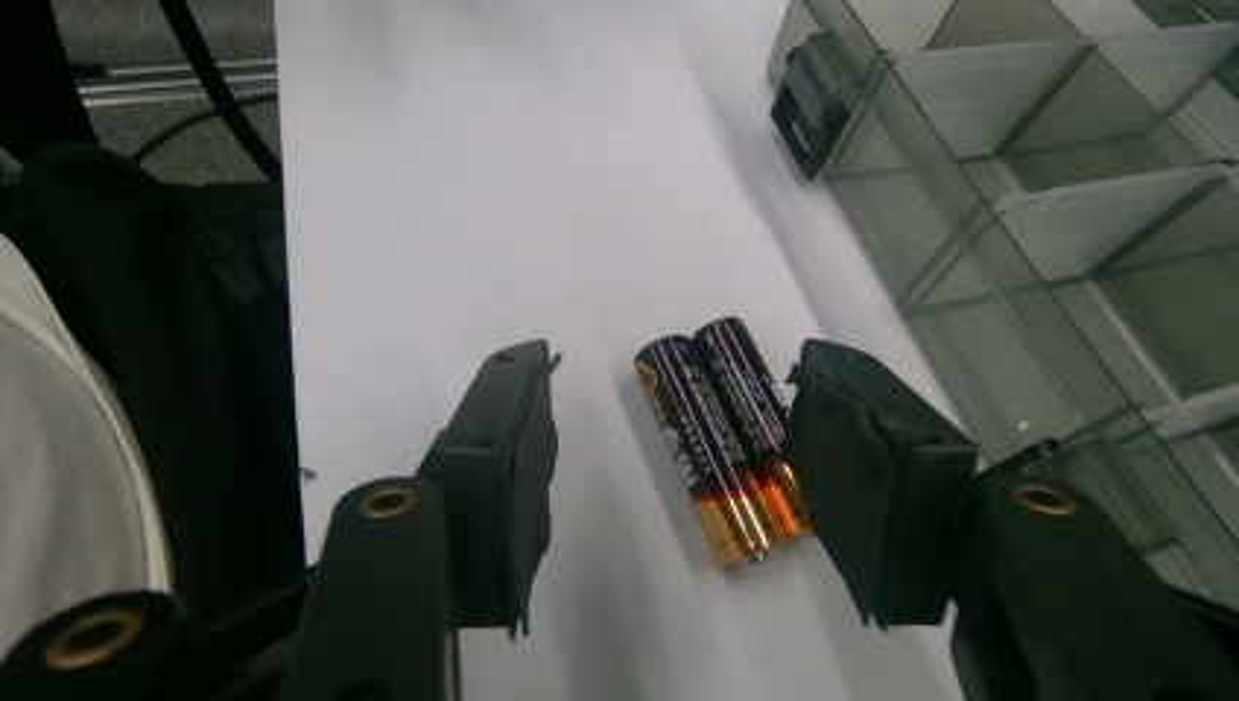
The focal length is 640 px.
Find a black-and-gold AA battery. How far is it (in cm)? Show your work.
Position in the image: (708, 454)
Edge pixels: (658, 343), (752, 560)
Apparent size = √((752 - 658)² + (560 - 343)²) = 236 px
Actual size ≈ 4.9 cm
Depth = focal length × actual size / apparent size = 640 × 4.9 / 236 = 13.3 cm
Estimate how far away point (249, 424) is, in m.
0.20
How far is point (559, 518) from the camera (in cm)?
13.3
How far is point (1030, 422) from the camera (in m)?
0.13
